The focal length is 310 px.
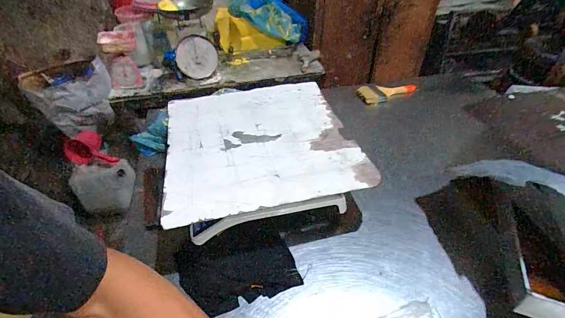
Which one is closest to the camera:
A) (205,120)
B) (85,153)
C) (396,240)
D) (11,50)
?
(396,240)

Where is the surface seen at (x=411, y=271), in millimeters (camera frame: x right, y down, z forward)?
(244, 213, 584)

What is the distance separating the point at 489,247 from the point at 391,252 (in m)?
0.168

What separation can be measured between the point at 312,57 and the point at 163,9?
0.696 metres

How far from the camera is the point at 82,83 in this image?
1.700 metres

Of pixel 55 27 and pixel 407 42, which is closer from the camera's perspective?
pixel 407 42

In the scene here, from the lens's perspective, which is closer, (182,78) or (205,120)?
(205,120)

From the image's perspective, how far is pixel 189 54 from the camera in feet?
4.439

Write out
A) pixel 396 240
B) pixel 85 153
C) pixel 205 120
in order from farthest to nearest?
pixel 85 153, pixel 205 120, pixel 396 240

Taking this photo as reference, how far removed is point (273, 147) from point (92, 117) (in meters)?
1.513

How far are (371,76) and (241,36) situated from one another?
27.52 inches

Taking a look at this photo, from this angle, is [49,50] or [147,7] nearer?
[147,7]

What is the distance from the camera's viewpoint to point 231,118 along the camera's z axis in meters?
0.776

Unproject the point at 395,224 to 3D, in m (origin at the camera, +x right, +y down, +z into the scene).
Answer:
(0.245, 0.143, 0.672)

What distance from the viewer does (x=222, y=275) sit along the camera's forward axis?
58.3 centimetres

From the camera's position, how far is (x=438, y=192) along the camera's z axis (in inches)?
27.28

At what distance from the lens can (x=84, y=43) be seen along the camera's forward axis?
5.988ft

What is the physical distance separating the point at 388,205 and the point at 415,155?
17.1 centimetres

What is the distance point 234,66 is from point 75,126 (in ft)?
3.311

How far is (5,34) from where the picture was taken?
1765 mm

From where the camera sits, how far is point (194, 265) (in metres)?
0.597

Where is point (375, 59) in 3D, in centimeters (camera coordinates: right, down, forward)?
(44.5, -48.0, 148.1)

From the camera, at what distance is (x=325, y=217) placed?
65.0 cm
